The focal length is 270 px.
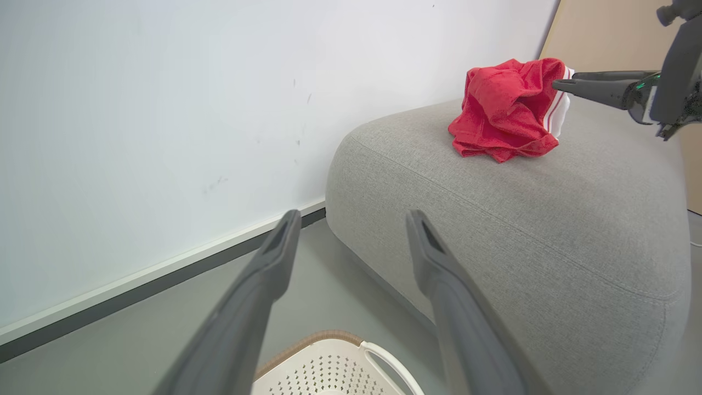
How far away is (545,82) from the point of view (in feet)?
1.18

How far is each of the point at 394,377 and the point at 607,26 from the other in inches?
50.92

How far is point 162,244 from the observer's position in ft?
1.63

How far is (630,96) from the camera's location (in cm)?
22.9

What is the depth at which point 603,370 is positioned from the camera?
272 mm

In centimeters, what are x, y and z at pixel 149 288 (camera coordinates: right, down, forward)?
(-40.9, 16.1, 51.5)

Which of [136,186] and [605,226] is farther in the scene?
[136,186]

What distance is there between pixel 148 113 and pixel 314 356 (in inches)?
17.22

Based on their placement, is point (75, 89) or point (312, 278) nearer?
point (75, 89)

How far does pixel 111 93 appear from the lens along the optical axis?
34.9 centimetres

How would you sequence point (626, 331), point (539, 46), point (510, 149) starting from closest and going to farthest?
1. point (626, 331)
2. point (510, 149)
3. point (539, 46)

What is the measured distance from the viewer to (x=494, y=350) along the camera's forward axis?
6.1cm

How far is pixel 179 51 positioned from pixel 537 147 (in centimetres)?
54.3

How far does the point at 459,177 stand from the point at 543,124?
0.523ft

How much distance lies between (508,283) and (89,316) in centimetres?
70.0

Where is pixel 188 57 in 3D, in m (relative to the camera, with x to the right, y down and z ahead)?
(-0.249, -0.230, 0.389)

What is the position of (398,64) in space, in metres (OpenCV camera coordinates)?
(0.118, -0.370, 0.671)

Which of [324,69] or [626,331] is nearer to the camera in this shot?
[626,331]

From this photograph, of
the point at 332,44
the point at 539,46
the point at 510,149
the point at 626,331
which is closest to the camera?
the point at 626,331

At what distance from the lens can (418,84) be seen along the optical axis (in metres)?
0.75

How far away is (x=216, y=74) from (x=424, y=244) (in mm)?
475

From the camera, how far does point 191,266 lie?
55.7 centimetres

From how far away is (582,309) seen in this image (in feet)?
0.91
